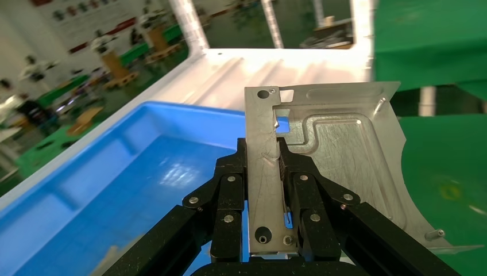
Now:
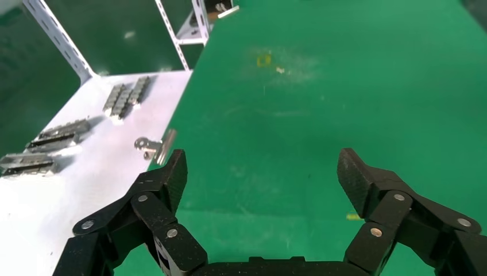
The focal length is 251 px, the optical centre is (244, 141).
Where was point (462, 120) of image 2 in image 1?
out of view
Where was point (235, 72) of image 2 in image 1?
[415, 201]
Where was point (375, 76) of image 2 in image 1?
out of view
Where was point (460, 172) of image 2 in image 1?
out of view
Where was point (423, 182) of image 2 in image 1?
out of view
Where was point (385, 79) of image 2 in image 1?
out of view
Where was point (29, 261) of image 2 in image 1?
out of view
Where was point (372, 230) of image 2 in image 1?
on the gripper
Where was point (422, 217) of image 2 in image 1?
on the gripper
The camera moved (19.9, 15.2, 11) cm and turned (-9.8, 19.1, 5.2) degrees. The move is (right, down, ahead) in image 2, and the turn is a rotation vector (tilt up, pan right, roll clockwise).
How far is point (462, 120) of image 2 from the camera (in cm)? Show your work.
Match in image 1: out of view, so can't triangulate
Depth ≈ 37.8 cm
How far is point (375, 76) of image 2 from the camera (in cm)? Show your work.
Match in image 1: out of view, so can't triangulate
Depth ≈ 47.0 cm
